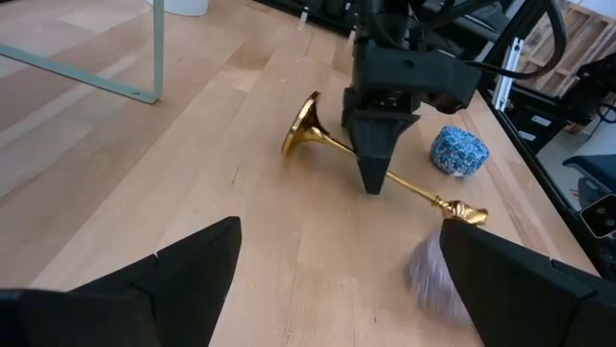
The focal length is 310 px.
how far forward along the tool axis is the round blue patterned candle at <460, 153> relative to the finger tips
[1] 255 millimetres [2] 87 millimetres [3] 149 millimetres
1
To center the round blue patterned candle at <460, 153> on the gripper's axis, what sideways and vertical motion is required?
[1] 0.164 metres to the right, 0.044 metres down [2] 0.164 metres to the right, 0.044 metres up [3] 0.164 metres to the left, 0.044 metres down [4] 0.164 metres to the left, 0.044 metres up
1
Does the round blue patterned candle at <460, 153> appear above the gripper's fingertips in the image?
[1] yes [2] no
1
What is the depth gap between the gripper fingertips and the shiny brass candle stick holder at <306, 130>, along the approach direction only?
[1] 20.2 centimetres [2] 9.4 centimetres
1
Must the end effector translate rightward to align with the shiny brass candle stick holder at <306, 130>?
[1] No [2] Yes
1
